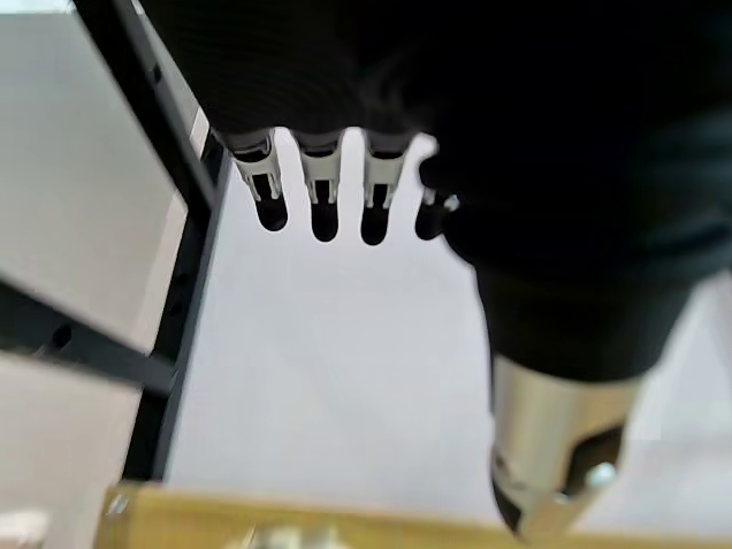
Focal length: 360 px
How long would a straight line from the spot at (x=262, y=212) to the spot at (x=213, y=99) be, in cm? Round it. 11 cm.
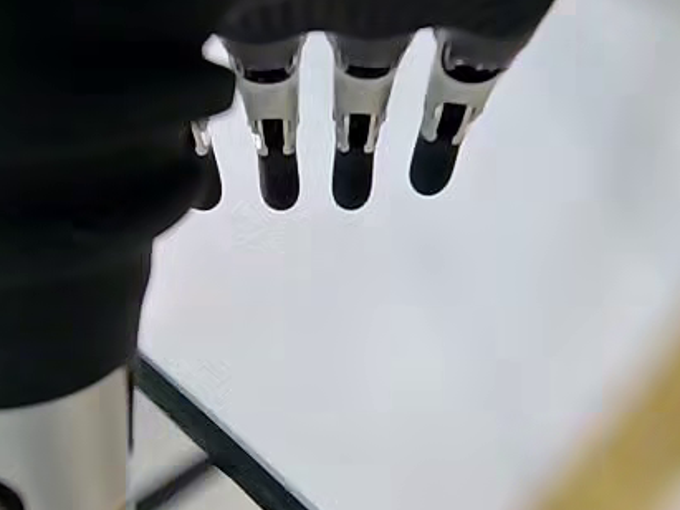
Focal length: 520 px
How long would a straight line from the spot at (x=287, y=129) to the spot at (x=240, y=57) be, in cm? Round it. 5 cm.
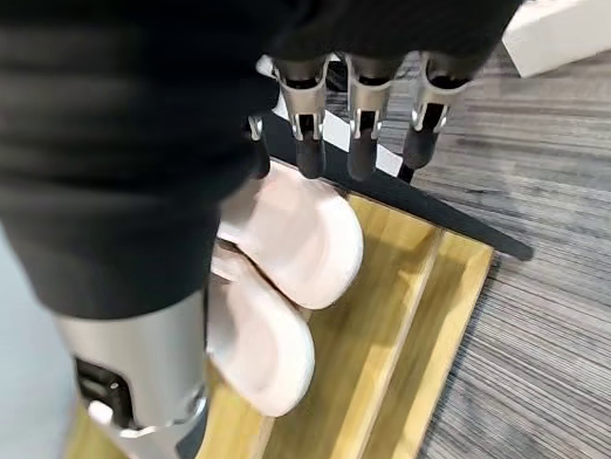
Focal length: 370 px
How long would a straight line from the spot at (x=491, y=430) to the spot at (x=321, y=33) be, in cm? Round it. 67 cm.
